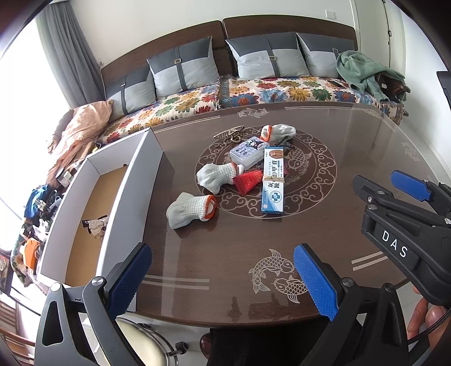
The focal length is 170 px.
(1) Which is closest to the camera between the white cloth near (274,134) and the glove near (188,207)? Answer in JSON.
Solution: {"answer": "glove"}
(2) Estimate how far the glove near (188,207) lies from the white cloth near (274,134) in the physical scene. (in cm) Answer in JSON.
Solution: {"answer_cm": 29.1}
